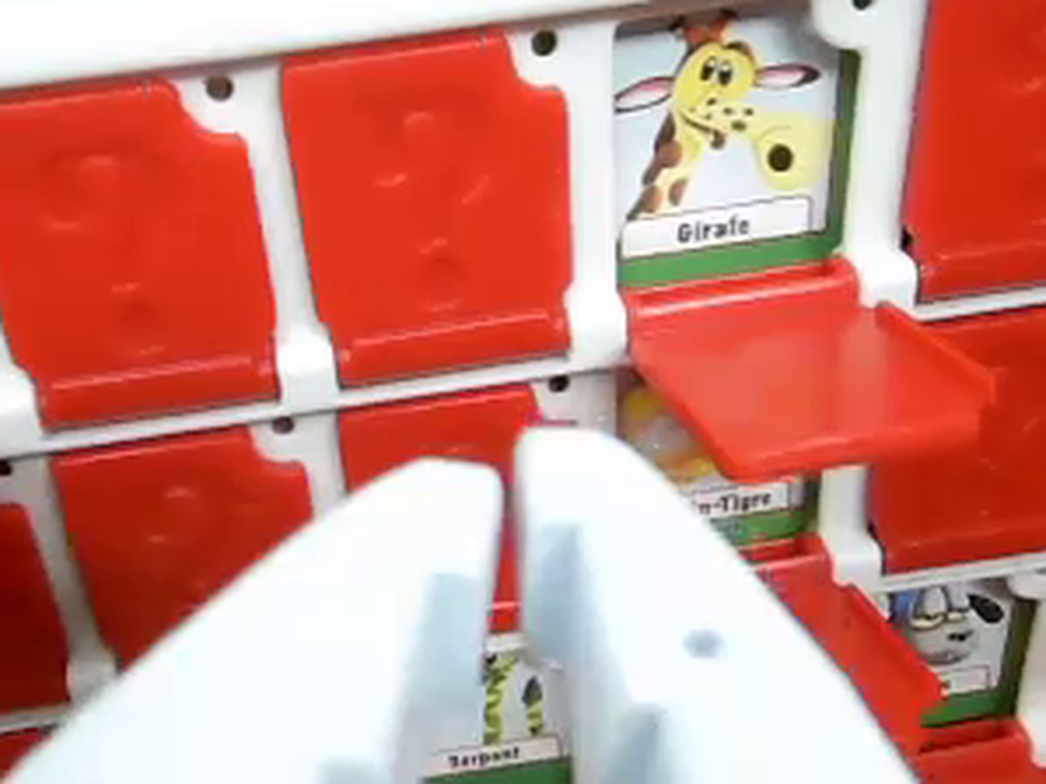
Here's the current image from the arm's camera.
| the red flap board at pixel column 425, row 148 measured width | 1.1 in |
